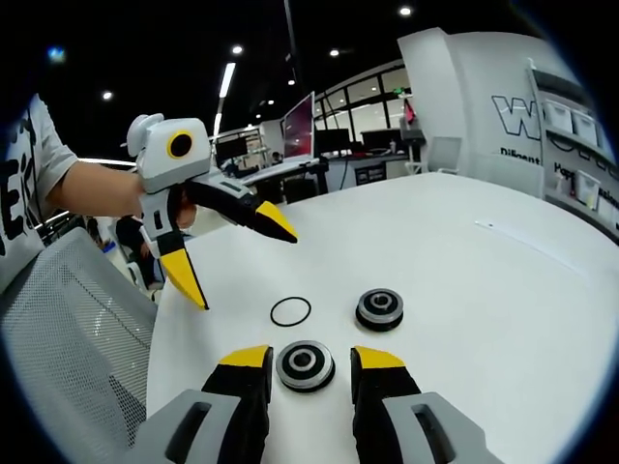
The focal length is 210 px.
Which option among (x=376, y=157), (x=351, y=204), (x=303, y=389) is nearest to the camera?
(x=303, y=389)

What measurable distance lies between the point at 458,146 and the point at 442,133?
0.374 meters

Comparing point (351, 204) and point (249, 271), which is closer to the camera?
point (249, 271)

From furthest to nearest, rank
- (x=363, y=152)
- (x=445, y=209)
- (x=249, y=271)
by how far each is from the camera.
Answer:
(x=363, y=152), (x=445, y=209), (x=249, y=271)

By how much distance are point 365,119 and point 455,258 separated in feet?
14.038

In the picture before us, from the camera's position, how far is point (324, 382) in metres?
0.120

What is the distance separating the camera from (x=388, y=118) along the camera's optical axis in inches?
119.80

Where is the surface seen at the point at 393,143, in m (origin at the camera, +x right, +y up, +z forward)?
(1.088, 1.379, 2.328)

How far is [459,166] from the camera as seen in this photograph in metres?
1.501

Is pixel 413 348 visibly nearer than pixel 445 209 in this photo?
Yes

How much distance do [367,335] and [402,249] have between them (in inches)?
6.41

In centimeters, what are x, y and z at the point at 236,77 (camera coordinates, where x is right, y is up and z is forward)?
(-129.6, 293.1, 246.4)

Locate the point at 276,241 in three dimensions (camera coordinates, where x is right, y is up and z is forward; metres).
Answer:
(-0.066, 0.011, 0.377)

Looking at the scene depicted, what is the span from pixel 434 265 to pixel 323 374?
199mm

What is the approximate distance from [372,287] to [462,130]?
7.646 ft

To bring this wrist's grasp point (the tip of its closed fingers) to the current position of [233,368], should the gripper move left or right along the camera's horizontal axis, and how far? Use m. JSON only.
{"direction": "left", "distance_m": 0.040}

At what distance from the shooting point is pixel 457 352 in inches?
4.75

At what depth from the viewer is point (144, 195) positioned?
5.76 inches

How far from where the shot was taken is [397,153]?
7.289ft

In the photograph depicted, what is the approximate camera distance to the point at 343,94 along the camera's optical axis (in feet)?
11.648

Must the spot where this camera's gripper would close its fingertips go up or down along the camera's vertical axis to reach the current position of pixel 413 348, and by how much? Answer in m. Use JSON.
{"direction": "down", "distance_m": 0.022}

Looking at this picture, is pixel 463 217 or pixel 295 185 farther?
pixel 295 185

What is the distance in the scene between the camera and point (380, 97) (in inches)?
115.06

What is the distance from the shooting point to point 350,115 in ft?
12.200

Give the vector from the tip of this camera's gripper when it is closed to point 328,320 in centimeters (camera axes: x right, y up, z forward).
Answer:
(1.2, -0.9, 6.2)

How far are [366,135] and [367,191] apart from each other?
3040 millimetres

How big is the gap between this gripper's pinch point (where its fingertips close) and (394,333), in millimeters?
77
